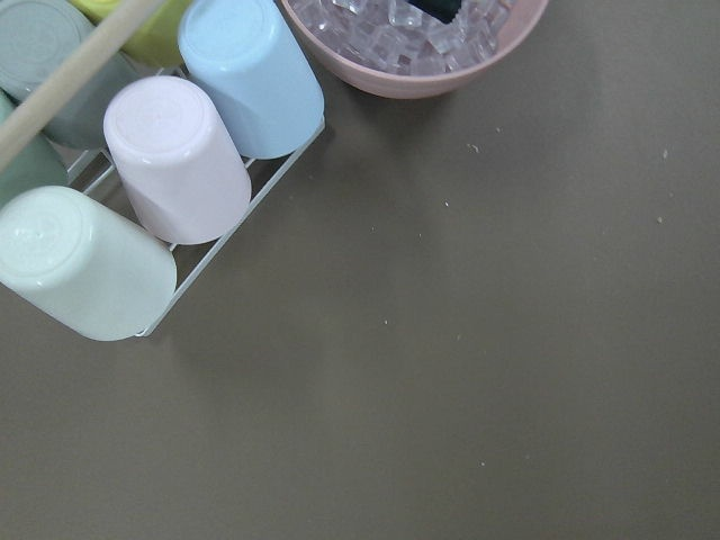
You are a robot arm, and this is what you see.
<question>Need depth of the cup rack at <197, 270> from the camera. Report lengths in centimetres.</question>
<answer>41.4cm</answer>
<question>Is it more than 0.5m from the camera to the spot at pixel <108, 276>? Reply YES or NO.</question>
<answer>NO</answer>
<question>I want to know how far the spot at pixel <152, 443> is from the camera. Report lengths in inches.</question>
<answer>15.7in</answer>
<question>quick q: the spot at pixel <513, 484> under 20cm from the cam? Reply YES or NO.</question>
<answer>NO</answer>
